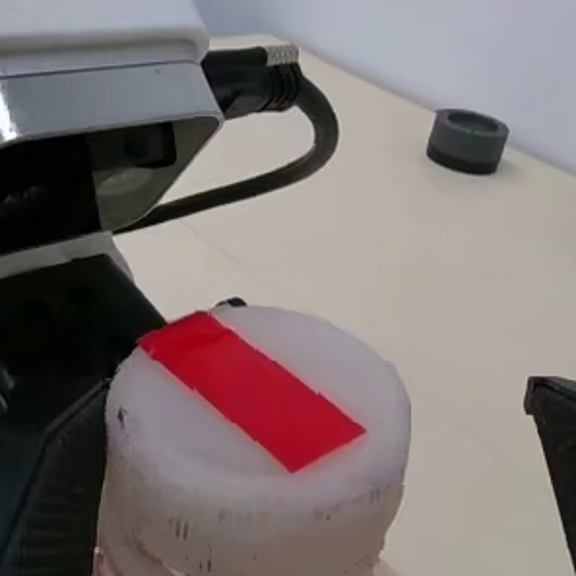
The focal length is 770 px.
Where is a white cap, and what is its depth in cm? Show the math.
Pixel: (245, 551)
Endpoints: (109, 467), (401, 487)
Apparent span = √((401 - 109)² + (487 - 467)²) = 293 px
Physical span ≈ 3.7 cm
Depth = focal length × physical span / apparent span = 770 × 3.7 / 293 = 9.7 cm
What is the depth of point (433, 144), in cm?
62.9
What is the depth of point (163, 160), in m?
0.123
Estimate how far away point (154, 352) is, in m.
0.110
